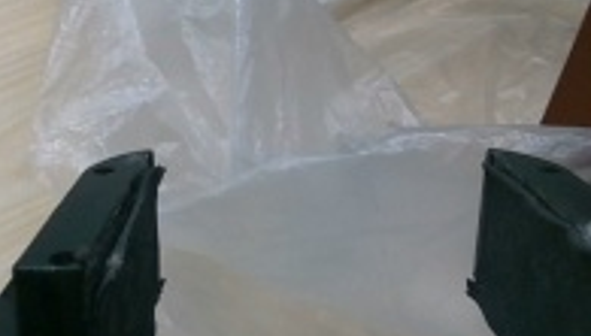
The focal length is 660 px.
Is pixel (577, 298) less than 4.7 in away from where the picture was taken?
Yes
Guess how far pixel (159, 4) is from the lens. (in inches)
6.3
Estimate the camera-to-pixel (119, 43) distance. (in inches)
6.2
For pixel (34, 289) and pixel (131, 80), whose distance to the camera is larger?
pixel (131, 80)
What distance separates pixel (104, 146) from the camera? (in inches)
5.8
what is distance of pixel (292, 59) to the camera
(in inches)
6.5
